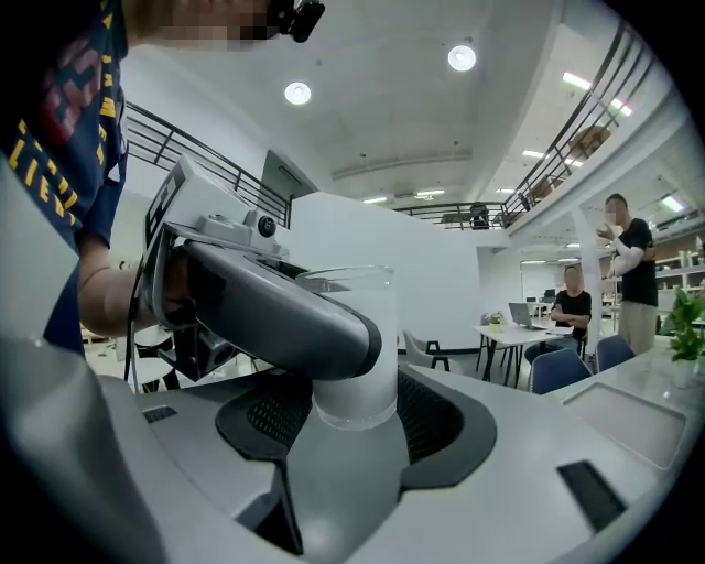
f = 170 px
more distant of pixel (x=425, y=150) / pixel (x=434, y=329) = pixel (x=425, y=150)
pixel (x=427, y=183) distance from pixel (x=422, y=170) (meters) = 0.9
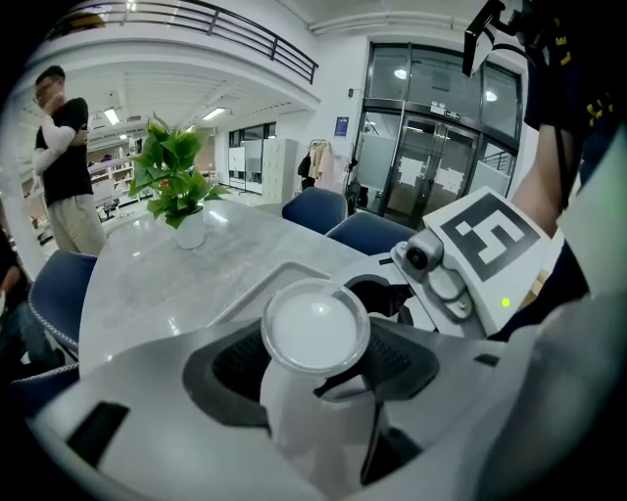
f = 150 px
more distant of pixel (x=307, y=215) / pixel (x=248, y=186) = pixel (x=248, y=186)
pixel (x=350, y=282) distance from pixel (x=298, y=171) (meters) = 3.6
